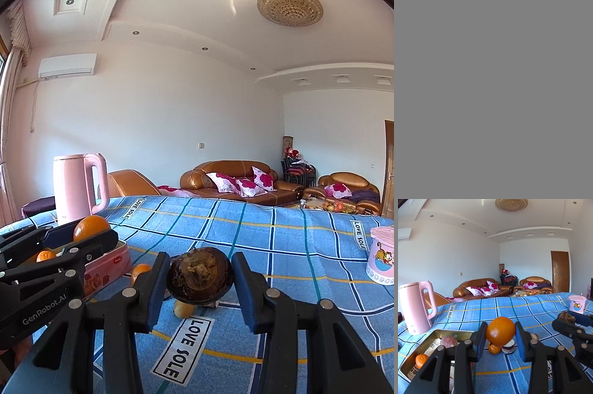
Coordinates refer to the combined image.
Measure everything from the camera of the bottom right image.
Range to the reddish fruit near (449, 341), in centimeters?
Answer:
Its depth is about 19.1 centimeters.
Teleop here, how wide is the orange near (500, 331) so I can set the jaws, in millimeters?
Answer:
It measures about 36 millimeters.
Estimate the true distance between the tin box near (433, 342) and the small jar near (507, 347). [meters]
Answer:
It's about 0.232 meters.
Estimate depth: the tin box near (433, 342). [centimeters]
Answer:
Somewhere near 20.9 centimeters.
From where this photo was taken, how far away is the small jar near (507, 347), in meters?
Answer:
Roughly 0.195 meters.
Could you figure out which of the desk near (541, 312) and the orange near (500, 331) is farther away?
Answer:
The desk is further away.
